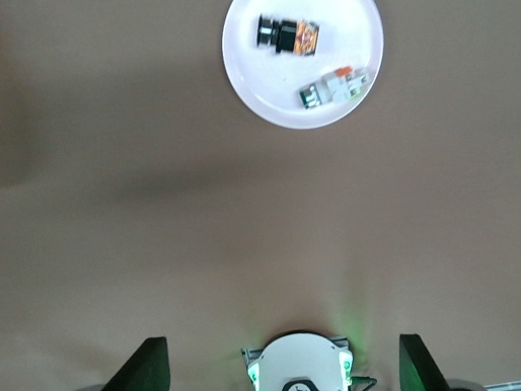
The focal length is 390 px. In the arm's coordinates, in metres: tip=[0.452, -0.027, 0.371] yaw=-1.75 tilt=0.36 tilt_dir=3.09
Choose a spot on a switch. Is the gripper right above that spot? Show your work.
Switch: pixel (288, 35)
Going straight down, the gripper lands at: (282, 115)
Error right in the picture ≈ 0.010 m
Error up in the picture ≈ 0.093 m
Picture right, in the arm's axes = (cos(yaw), sin(yaw)) = (cos(-1.75), sin(-1.75)) = (-0.178, -0.984)
Picture up, in the arm's axes = (-sin(yaw), cos(yaw)) = (0.984, -0.178)
Move = error right × picture right + error up × picture up = 0.010 × (-0.178, -0.984) + 0.093 × (0.984, -0.178) = (0.090, -0.026) m
New position = tip + move = (0.452, -0.027) + (0.090, -0.026) = (0.542, -0.053) m
Distance to move = √(0.090² + (-0.026)²) = 0.094 m
Lined up (within 0.02 m)? 0.094 ≥ 0.02, so no
